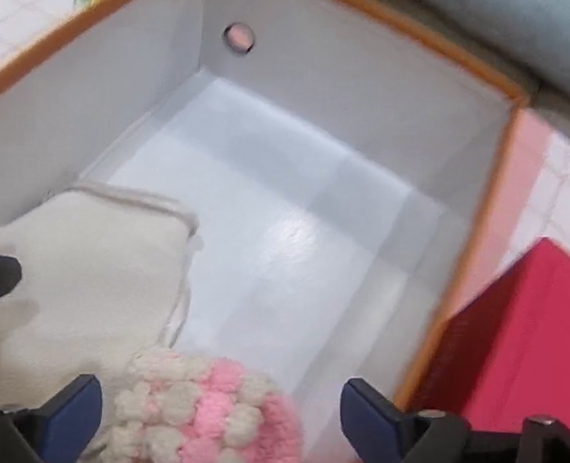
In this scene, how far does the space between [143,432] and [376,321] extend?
15.0cm

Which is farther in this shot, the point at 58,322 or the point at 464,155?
the point at 464,155

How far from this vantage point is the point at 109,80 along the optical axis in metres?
0.277

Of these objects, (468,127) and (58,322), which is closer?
(58,322)

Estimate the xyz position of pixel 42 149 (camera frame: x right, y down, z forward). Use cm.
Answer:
(-13.1, -4.7, 25.3)

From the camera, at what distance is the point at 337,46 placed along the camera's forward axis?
0.971 ft

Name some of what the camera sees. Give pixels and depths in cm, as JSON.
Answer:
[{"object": "pink-and-white crocheted hat", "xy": [203, 432], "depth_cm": 20.8}, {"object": "cream towel", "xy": [88, 270], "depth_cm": 24.6}, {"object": "red box", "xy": [562, 372], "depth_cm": 16.8}]

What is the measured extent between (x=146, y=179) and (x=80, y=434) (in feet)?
0.744

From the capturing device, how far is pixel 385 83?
0.297 metres

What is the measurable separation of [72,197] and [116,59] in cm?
8.5

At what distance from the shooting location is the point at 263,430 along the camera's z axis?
214 mm

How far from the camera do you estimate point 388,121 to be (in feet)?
1.040

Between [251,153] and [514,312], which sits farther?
[251,153]

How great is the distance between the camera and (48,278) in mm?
240

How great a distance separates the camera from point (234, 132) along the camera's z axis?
1.135ft

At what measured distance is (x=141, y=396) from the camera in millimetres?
211

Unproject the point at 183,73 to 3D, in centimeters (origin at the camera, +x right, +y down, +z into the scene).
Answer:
(-7.2, -11.7, 35.4)

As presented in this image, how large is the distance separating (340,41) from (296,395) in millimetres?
207
